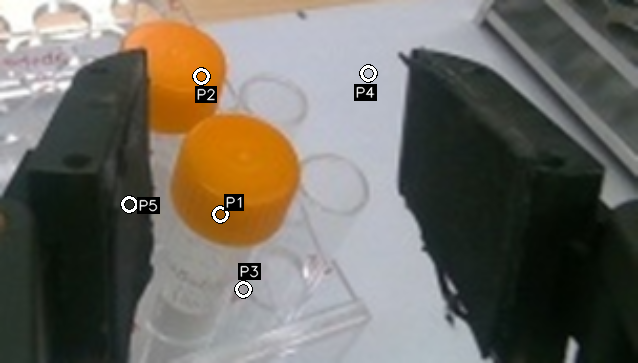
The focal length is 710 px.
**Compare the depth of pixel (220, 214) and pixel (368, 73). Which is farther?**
The farther one is pixel (368, 73).

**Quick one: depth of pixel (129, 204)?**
I'd say 8.4 centimetres.

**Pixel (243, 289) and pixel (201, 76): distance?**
Looks like 5.6 centimetres.

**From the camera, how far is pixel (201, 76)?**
Roughly 12.7 centimetres from the viewpoint.

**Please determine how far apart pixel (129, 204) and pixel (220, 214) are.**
It comes to 3.3 centimetres.

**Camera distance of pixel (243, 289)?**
About 16.3 centimetres.

